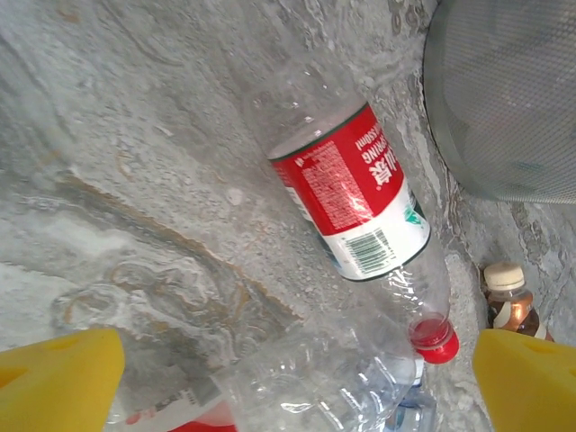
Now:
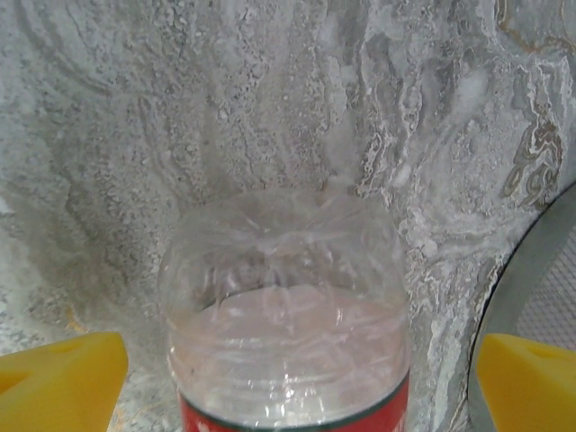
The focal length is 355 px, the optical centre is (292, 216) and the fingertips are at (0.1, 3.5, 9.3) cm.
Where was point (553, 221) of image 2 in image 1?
[434, 35]
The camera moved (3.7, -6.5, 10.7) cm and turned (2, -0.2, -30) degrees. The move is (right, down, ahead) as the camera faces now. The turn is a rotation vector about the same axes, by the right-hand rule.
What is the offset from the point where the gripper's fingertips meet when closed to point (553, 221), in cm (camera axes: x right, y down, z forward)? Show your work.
Same point in image 1: (434, 35)
Lens distortion: small
With the camera's turn undone = (434, 35) rotated by (-2, 0.2, 30) degrees = (501, 143)
Disparity in y = 143 - 221 = -78 px
Pixels from centre = 143 - 216 = -73 px
Depth = (focal length × move down - pixels from centre × move ahead) / disparity = (355 × (-6.5) - (-73) × 10.7) / (-78) = (-2307.5 - (-781.1)) / (-78) = -1526.4 / (-78) = 19.6 cm
Right of the camera ≈ 14.6 cm
Down from the camera ≈ 0.3 cm
Offset = (right, down, depth) - fingertips = (14.6, 0.3, 19.6) - (0.1, 3.5, 9.3) = (14.5, -3.2, 10.3) cm
If I closed now, would that point be between the fingertips? no
